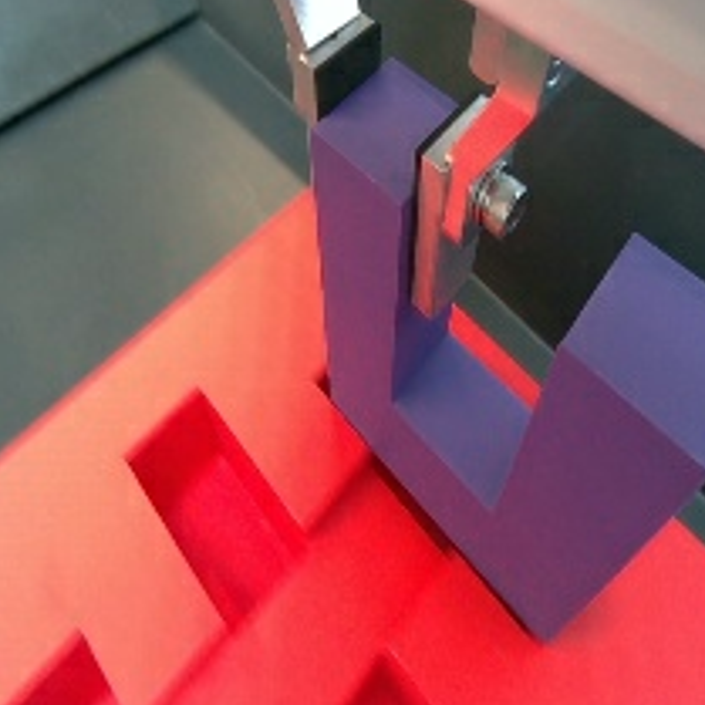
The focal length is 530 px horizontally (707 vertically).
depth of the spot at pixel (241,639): 17.7 cm
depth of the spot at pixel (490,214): 11.3 cm
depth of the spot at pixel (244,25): 37.2 cm
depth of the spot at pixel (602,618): 17.2 cm
